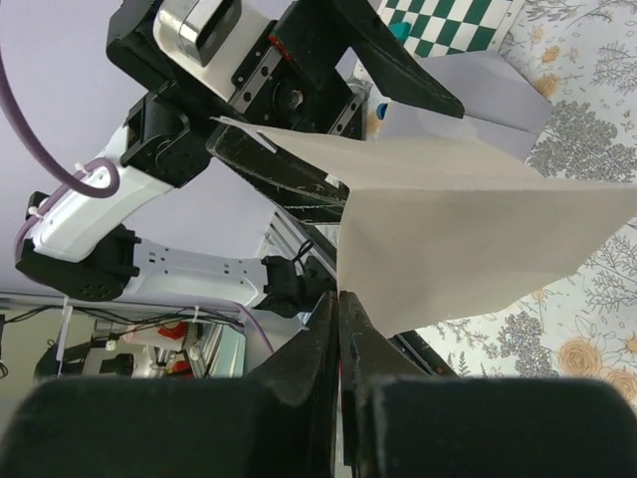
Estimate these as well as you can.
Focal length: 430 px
From the look of it, the point at (198, 331) is 124.5 centimeters from the camera.
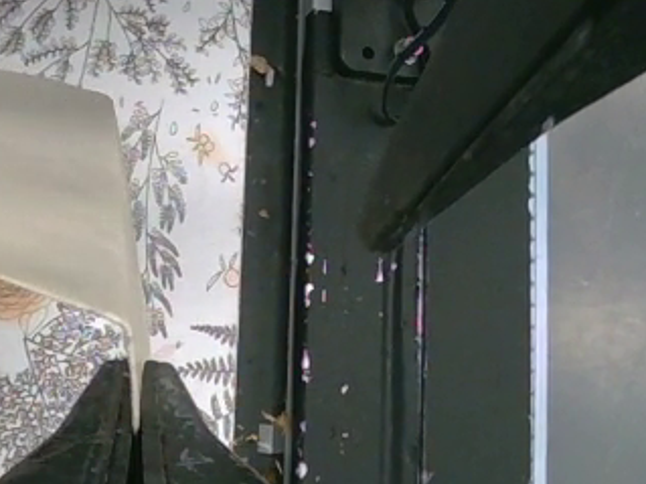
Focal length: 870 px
From the look of it, the point at (278, 325) is 42.5 centimeters from the camera.
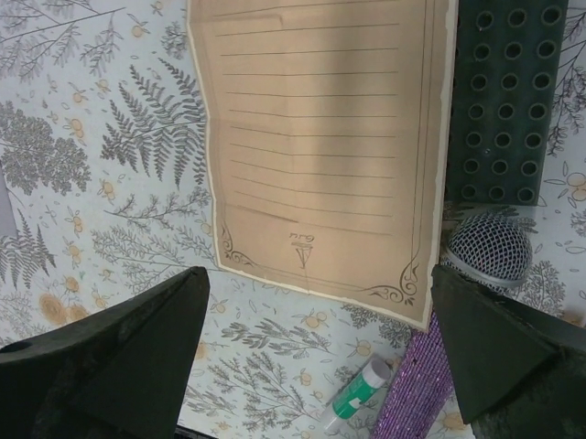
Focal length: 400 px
From the look of it, the point at (138, 235) is 37.5 centimeters from the camera.
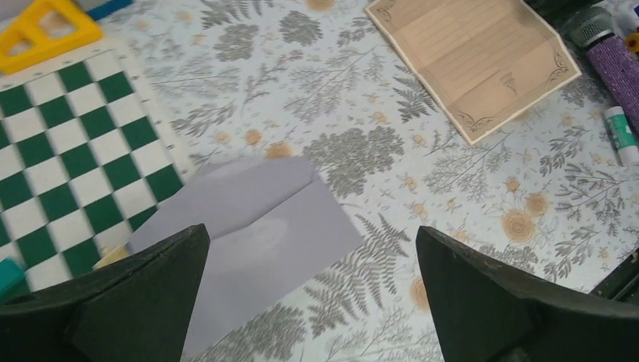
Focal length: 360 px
From the look of it, the point at (107, 2) is 47.4 centimeters from the camera.
